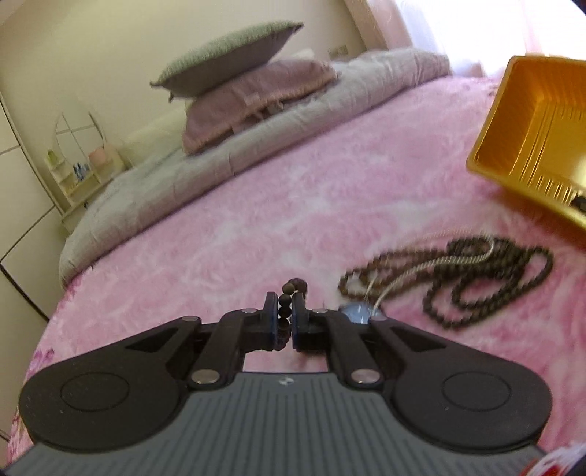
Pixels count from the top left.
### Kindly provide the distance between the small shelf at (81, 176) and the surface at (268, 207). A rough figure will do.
The actual distance between the small shelf at (81, 176) and the surface at (268, 207) is close to 201 centimetres.

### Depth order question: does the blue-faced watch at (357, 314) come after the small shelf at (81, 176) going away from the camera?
No.

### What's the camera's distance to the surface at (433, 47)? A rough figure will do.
The estimated depth of the surface at (433, 47) from the camera is 119 centimetres.

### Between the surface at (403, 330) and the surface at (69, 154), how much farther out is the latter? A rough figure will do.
With the surface at (403, 330) set to zero depth, the surface at (69, 154) sits at 157 centimetres.

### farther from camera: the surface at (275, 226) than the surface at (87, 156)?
No.

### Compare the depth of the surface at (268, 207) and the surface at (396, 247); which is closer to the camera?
Of the surface at (268, 207) and the surface at (396, 247), nearest the camera position is the surface at (396, 247).

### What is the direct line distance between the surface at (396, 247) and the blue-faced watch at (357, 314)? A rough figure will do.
The surface at (396, 247) and the blue-faced watch at (357, 314) sit about 10 centimetres from each other.

